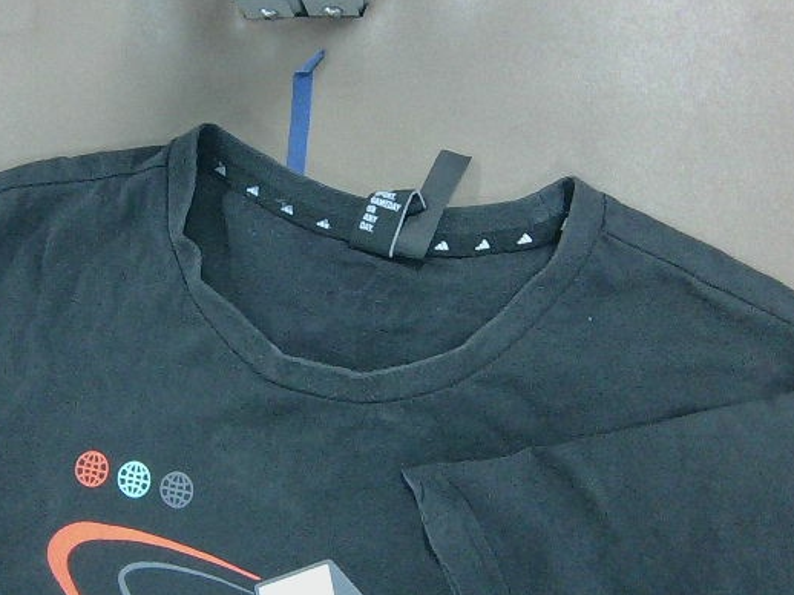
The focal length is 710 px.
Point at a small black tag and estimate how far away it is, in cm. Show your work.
Location: (376, 230)
Endpoints: (365, 249), (404, 191)
Size in the image = √((404 − 365)² + (249 − 191)²) = 70 px
Physical size ≈ 3.3 cm
Distance = focal length × physical size / size in the image = 710 × 3.3 / 70 = 33.5 cm
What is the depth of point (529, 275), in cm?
32.9
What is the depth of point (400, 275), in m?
0.340
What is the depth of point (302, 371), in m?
0.338
